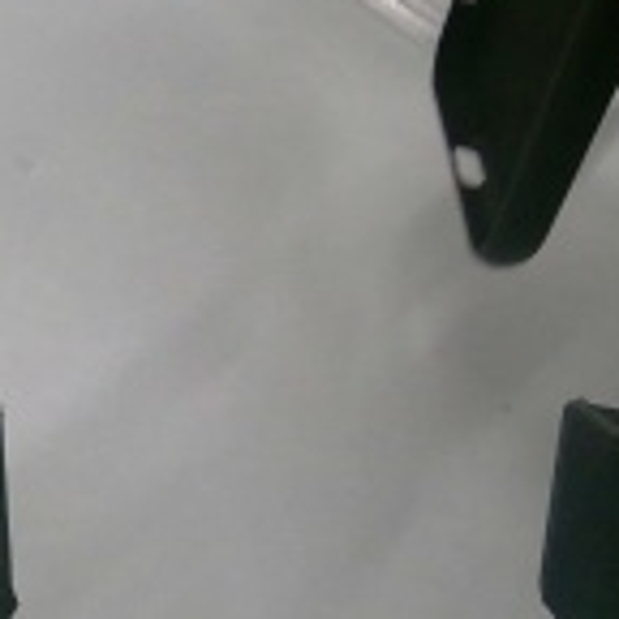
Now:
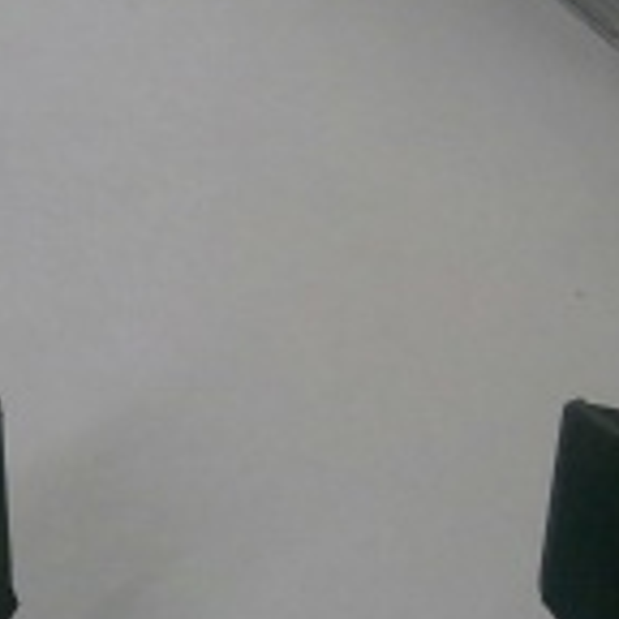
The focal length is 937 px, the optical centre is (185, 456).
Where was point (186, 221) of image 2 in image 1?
[99, 403]
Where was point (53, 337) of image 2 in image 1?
out of view
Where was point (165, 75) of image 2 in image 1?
[67, 240]
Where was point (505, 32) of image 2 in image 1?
[416, 125]
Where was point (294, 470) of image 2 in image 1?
out of view
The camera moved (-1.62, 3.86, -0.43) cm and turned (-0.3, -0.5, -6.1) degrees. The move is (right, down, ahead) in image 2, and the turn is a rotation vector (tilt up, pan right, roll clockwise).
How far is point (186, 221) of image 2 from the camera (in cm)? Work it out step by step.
Match in image 1: (99, 403)
Lens distortion: small
Without the rotation = (99, 403) rotated by (0.3, 0.5, 6.1) degrees = (114, 390)
Disparity in y = 390 − 221 = 169 px
Pixels from centre = 390 − 456 = -66 px
Depth = (focal length × move down − pixels from centre × move ahead) / disparity = (937 × 3.86 − (-66) × (-0.43)) / 169 = (3616.82 − 28.38) / 169 = 3588.44 / 169 = 21.2 cm
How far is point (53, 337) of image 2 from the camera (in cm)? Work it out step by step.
Match in image 1: out of view, so can't triangulate
Depth by eye ≈ 18.5 cm
